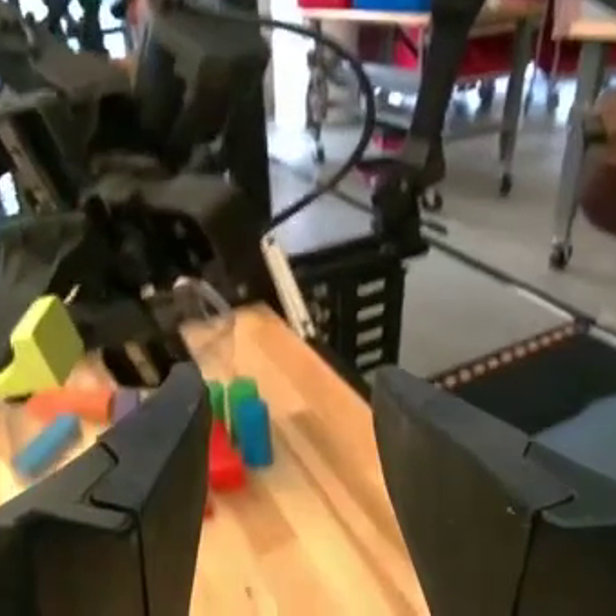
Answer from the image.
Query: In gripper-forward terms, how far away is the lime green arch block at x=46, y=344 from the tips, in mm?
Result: 136 millimetres
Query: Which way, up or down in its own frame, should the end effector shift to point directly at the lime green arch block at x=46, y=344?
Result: down
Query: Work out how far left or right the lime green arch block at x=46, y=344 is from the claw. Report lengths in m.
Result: 0.093 metres to the left
